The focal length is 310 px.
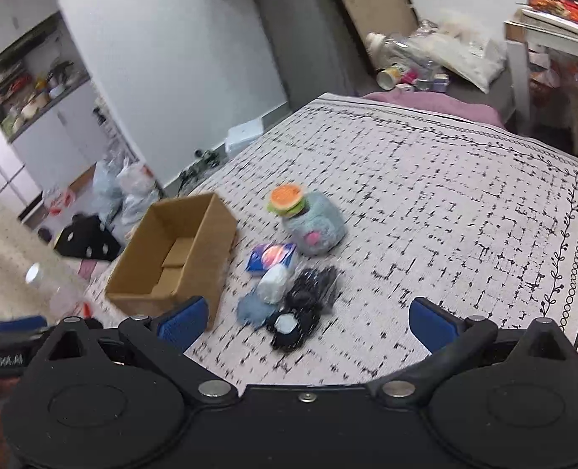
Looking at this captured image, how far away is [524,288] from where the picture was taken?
30.3cm

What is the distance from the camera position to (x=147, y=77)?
126.5 centimetres

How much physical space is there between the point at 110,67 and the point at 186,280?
132.0 cm

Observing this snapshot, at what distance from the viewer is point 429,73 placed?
0.74m

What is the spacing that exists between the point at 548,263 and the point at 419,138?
348 mm

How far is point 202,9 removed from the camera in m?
1.24

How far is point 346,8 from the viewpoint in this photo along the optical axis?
711 millimetres

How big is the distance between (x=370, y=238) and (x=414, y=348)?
176 millimetres

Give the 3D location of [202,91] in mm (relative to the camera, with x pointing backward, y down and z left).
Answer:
(-1473, -740, 458)

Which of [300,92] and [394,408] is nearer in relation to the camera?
[394,408]

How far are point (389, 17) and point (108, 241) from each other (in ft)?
4.99

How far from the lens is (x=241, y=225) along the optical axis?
56.1 centimetres

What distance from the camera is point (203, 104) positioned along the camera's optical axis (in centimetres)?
151.2

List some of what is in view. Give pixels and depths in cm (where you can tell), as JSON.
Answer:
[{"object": "clear water bottle", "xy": [53, 288]}, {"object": "patterned bedspread", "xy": [445, 198], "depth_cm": 44.2}, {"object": "burger toy", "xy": [285, 199], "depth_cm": 43.5}, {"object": "grey-blue plush", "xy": [317, 230], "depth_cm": 40.9}, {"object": "empty cardboard box", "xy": [173, 255], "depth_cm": 56.1}, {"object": "white roll", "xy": [272, 284], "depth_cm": 38.5}]

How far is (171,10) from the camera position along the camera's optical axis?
3.793 feet

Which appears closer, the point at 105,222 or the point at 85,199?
the point at 105,222

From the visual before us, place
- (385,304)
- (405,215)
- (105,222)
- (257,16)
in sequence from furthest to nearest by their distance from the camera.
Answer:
(105,222) > (257,16) > (405,215) > (385,304)

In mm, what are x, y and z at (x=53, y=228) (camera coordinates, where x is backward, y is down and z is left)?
(-1963, -25, 1863)
